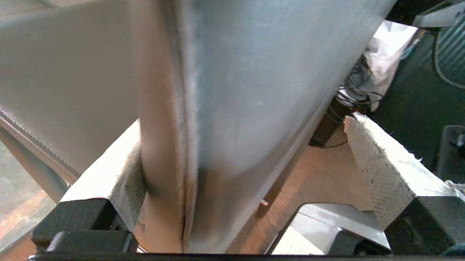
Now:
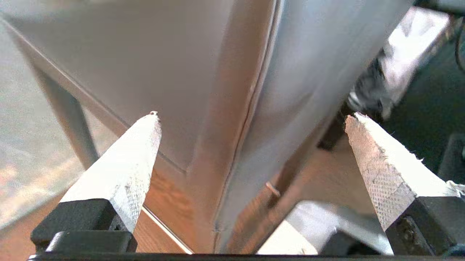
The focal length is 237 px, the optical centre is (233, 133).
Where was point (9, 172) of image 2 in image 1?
out of view
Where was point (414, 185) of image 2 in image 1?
on the gripper
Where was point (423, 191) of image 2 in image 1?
on the gripper
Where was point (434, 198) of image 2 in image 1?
on the gripper
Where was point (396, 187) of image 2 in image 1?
on the gripper
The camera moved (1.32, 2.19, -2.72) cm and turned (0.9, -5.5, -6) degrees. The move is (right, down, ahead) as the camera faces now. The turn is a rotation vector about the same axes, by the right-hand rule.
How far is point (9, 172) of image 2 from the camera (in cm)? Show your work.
Same point in image 1: out of view, so can't triangulate
Depth ≈ 73.9 cm
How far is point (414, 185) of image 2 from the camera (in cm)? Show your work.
Same point in image 1: it moves with the camera, so can't triangulate
Depth ≈ 7.8 cm
